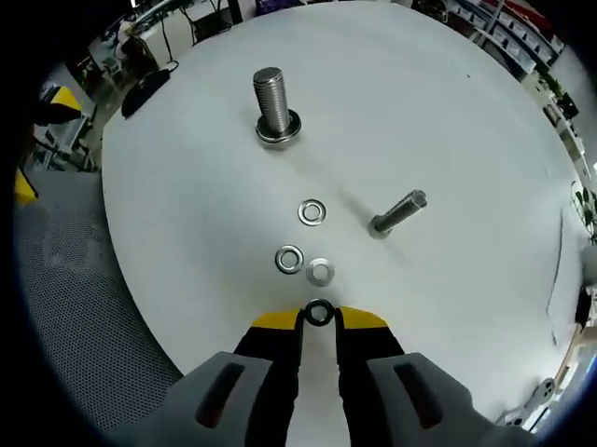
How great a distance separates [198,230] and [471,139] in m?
0.297

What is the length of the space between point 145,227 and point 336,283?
178mm

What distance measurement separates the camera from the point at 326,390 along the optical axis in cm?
10.6

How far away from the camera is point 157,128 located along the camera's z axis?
0.560 feet

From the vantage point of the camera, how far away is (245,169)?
0.149m

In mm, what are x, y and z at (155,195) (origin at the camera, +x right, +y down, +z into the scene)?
(-153, -27, 147)

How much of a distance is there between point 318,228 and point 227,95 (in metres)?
0.185

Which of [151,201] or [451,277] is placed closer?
[451,277]

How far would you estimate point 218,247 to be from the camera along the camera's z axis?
134 mm

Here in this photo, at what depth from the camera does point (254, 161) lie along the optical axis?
15.1 cm

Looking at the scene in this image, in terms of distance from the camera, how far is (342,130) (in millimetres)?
157

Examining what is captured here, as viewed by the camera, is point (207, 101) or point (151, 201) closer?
point (151, 201)

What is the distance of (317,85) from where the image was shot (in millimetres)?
174

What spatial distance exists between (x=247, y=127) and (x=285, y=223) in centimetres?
10.1

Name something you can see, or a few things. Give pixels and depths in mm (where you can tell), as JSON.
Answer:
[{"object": "black computer mouse", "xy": [147, 80]}, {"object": "thinner bolt", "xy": [398, 213], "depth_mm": 95}, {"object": "white round table", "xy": [448, 130], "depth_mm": 160}, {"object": "thick threaded stud", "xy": [271, 102], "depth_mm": 109}, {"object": "dark washer", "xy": [318, 312], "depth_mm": 122}]

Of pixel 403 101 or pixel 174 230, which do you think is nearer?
pixel 174 230

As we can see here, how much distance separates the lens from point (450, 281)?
4.88 inches

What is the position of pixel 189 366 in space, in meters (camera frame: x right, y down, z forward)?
(-0.103, 0.122, 0.109)
